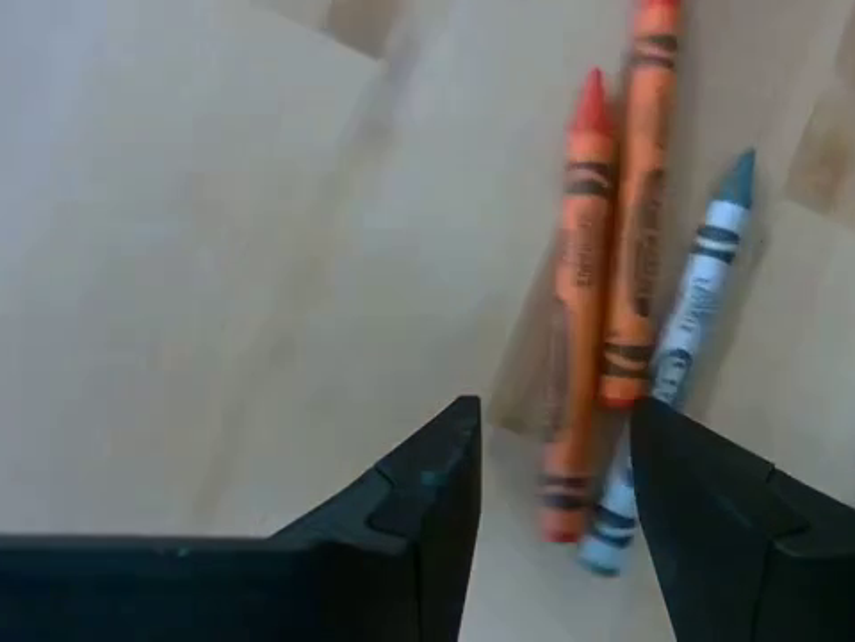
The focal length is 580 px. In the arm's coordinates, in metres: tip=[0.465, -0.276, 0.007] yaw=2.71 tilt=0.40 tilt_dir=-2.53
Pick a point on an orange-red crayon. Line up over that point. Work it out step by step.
Orange-red crayon: pixel (590, 181)
Spot straight below the gripper: (557, 423)
Gap right in the picture ≈ 0.006 m
Gap up in the picture ≈ 0.048 m
Picture right, in the arm's axes = (cos(yaw), sin(yaw)) = (cos(2.71), sin(2.71)) = (-0.908, 0.418)
Picture up, in the arm's axes = (-sin(yaw), cos(yaw)) = (-0.418, -0.908)
Move = gap right · picture right + gap up · picture up = 0.006 · (-0.908, 0.418) + 0.048 · (-0.418, -0.908) = (-0.026, -0.041) m
Goal = tip + move = (0.465, -0.276) + (-0.026, -0.041) = (0.439, -0.317) m
Distance to move = √((-0.026)² + (-0.041)²) = 0.049 m
Lined up before the move (within 0.02 m)? 0.049 ≥ 0.02, so no
